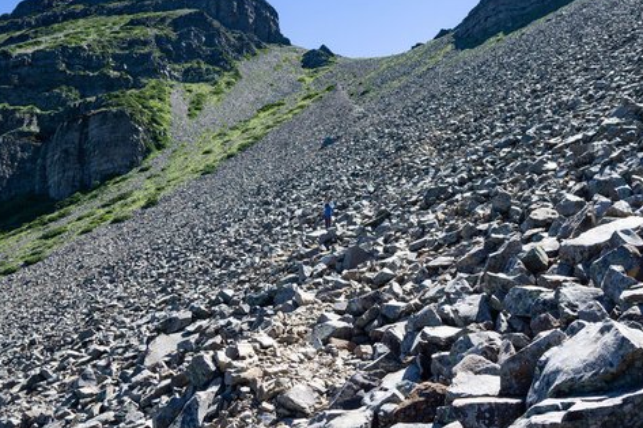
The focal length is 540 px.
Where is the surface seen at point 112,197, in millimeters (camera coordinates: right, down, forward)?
(-23074, -1899, 63300)

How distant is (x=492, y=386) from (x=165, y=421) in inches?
216

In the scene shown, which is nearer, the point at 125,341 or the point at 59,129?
the point at 125,341

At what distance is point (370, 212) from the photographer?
1650cm

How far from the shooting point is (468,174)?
1509 centimetres

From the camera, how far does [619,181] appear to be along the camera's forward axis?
8.81 metres

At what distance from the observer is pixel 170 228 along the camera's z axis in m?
32.4

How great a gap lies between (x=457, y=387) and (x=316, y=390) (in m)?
3.26

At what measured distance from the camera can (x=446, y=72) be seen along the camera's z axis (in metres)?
46.9

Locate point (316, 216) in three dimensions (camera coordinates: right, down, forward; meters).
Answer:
(-0.16, 0.08, 19.43)

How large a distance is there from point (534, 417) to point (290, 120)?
64482 mm

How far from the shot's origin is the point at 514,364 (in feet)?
15.0

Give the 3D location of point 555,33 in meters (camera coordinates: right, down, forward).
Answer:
(17.23, -13.34, 37.98)

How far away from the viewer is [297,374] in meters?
8.26

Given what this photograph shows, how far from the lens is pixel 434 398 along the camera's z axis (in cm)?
532

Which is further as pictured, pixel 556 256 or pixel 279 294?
pixel 279 294

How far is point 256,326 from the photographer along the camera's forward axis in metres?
10.5

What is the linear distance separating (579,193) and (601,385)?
670 cm

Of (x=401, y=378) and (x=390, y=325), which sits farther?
(x=390, y=325)

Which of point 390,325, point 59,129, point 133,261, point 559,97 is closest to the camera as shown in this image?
point 390,325

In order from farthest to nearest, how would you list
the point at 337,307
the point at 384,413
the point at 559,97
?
the point at 559,97
the point at 337,307
the point at 384,413

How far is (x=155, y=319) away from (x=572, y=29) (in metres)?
34.2

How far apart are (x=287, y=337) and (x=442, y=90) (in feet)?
105
